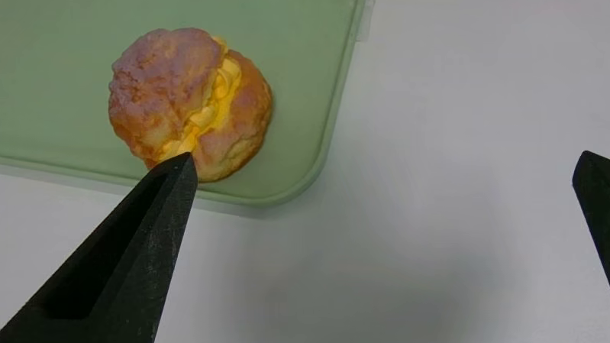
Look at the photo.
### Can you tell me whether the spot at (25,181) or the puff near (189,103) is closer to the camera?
puff near (189,103)

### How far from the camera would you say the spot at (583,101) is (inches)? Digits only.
9.4

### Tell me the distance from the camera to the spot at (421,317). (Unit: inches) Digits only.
8.6

